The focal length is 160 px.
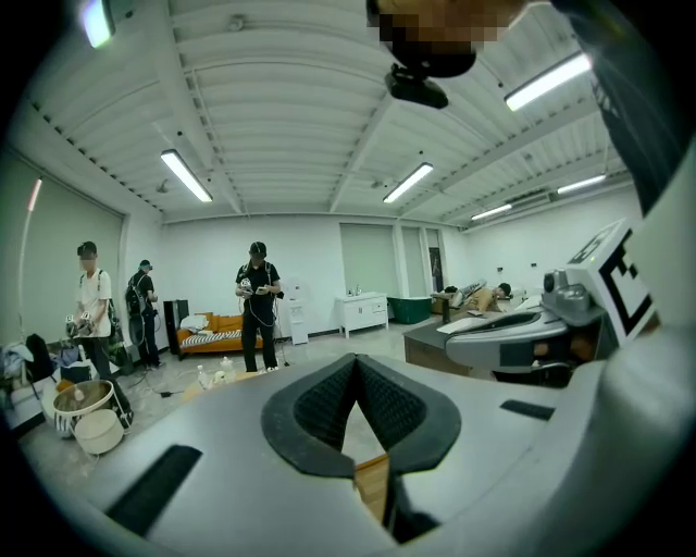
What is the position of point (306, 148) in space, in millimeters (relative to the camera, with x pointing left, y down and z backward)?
(584, -1609, -1725)

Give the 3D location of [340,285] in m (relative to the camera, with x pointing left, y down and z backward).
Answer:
(0.251, 0.196, -3.503)

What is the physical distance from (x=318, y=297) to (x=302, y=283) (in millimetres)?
422

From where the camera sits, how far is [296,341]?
283.9 cm

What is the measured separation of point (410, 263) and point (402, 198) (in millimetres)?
1760

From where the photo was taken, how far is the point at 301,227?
3.297 meters

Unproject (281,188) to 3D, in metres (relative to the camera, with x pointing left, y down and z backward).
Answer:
(1.248, -1.532, -2.548)

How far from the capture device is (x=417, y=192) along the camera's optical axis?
3.114 metres

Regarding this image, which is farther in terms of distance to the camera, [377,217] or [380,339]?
[377,217]

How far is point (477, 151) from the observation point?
1.724m

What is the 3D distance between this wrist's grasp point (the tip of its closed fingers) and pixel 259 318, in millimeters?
1900

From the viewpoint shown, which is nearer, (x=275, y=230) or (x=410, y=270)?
(x=275, y=230)

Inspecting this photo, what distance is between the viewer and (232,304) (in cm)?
273.0

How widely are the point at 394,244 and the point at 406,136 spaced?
2.753m

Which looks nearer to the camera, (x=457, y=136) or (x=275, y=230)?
(x=457, y=136)

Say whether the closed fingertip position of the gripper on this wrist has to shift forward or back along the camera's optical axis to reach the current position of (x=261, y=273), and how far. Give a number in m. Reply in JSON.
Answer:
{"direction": "forward", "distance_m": 1.604}

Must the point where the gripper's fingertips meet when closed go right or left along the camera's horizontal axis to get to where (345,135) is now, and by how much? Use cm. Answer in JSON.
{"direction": "left", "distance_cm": 9.5}

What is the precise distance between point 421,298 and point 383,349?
1.862m

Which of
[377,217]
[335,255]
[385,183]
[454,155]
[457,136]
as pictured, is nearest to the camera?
[457,136]

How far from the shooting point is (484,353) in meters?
0.101

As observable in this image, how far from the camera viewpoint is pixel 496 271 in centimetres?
434.4

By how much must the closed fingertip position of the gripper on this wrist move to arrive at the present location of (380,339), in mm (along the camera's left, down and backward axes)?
(-476, 1072, -2677)

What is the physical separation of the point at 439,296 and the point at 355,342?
2504 mm

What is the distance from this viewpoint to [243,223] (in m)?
2.882

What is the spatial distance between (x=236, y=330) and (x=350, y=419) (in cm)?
248.5

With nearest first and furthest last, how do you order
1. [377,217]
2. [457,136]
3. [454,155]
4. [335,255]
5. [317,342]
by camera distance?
[457,136]
[454,155]
[317,342]
[335,255]
[377,217]

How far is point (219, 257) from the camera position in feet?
8.789
